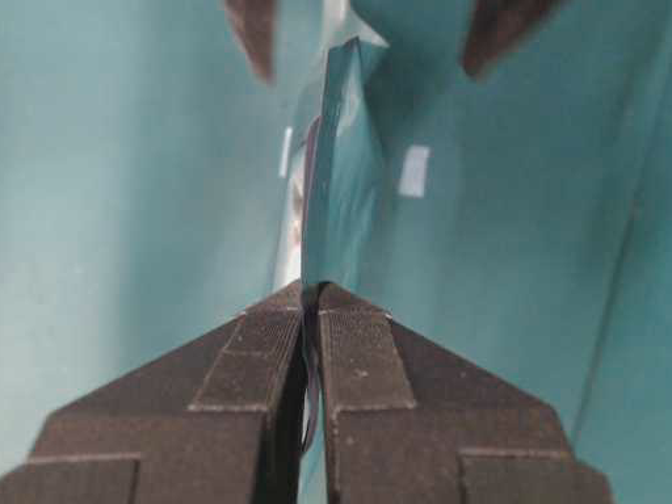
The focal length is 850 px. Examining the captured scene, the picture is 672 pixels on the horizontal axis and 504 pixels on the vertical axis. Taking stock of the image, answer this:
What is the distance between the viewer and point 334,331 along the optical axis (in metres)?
0.120

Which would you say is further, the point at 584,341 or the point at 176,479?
the point at 584,341

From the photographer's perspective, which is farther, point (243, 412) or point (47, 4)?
point (47, 4)

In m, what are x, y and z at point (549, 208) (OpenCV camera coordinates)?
(0.080, -0.016, 0.322)

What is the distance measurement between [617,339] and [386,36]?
153mm

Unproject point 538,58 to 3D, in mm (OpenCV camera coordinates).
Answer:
(72, -68, 304)

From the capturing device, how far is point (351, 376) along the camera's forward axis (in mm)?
102

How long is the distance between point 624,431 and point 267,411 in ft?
0.975

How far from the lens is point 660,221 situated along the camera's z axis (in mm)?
330

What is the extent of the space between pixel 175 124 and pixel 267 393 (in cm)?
21.1

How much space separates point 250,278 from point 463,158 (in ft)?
0.295

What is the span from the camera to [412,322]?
33.0 centimetres

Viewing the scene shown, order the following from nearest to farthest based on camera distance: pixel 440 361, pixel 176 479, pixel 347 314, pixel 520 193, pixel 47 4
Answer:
pixel 176 479 → pixel 440 361 → pixel 347 314 → pixel 47 4 → pixel 520 193

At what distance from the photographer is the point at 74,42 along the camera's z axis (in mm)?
283

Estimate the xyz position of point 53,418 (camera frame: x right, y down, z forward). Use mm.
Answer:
(-30, 17, 88)

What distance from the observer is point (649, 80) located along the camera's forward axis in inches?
12.28

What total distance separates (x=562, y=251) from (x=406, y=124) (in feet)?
0.262

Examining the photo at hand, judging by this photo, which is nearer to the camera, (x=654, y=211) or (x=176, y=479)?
(x=176, y=479)

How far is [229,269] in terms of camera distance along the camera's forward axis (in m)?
0.314

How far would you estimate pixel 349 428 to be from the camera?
8.9 cm

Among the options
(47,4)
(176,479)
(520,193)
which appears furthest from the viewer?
(520,193)

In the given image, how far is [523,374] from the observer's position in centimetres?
34.2

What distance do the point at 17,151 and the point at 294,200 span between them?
0.318ft
